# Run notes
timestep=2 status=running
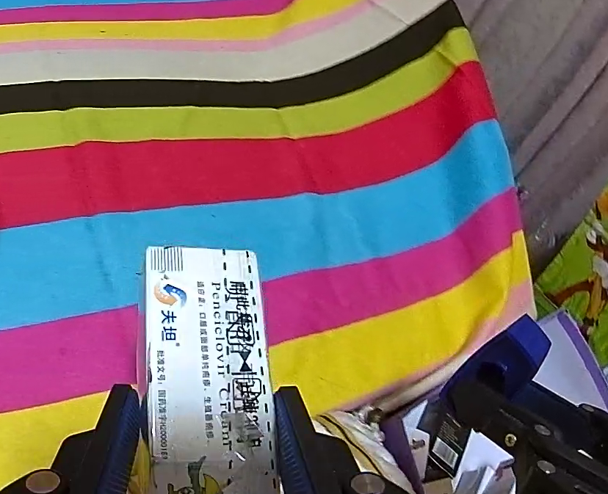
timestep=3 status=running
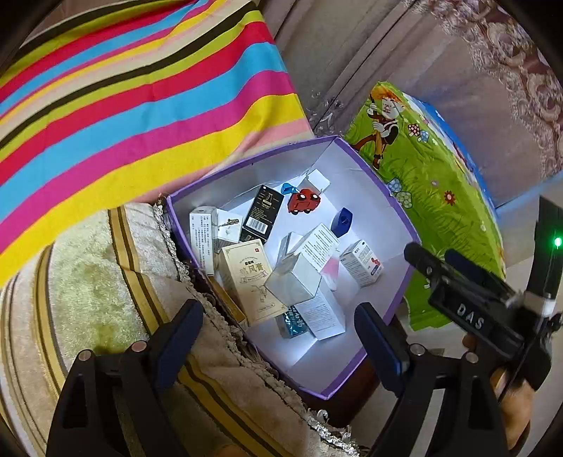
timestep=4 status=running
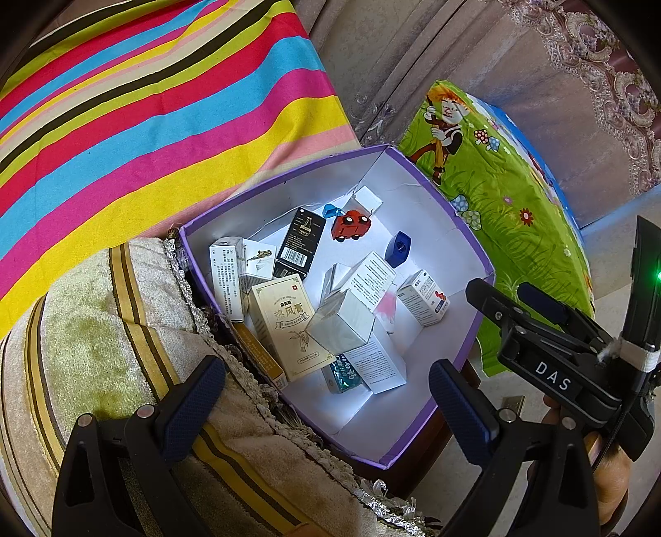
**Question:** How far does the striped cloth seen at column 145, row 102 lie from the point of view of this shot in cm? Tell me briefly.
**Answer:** 19.0 cm from the camera.

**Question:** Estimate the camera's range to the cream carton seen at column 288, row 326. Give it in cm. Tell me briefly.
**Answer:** I'd estimate 22.8 cm.

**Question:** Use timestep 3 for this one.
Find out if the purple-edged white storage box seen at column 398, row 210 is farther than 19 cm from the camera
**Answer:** Yes.

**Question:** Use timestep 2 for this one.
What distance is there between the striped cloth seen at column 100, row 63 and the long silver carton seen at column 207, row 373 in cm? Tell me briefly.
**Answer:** ~34.3 cm

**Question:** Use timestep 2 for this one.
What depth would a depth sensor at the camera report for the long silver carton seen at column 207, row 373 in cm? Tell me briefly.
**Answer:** 10.9 cm from the camera.

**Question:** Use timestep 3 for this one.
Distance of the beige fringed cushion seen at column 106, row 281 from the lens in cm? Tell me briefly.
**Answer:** 8.6 cm.

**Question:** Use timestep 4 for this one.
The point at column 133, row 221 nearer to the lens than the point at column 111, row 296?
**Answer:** No.

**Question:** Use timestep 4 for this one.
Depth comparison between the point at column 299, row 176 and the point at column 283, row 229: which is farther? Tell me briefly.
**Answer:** The point at column 283, row 229 lies farther out.

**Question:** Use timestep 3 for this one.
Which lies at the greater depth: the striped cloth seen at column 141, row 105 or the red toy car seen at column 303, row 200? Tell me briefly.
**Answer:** The red toy car sits farther back.

